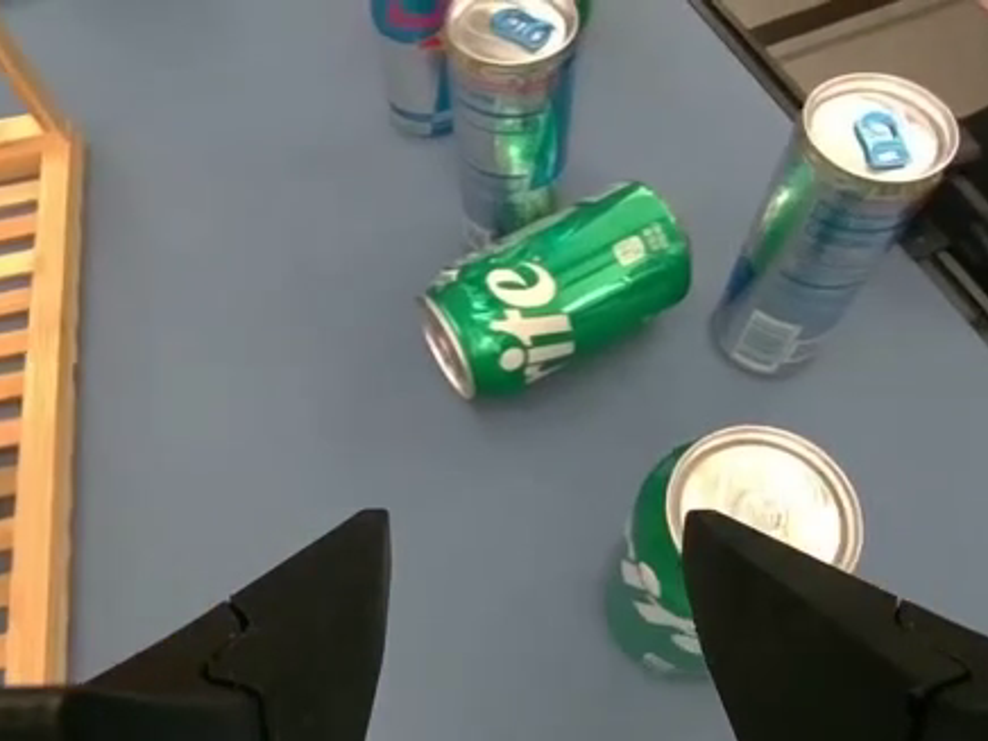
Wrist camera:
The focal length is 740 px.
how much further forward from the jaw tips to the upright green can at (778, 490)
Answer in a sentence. The gripper's remaining advance to be level with the upright green can at (778, 490) is 3.7 in.
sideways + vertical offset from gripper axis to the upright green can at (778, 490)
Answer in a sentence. The in-plane displacement from the gripper axis to the upright green can at (778, 490) amounts to 3.1 in to the right and 1.4 in down.
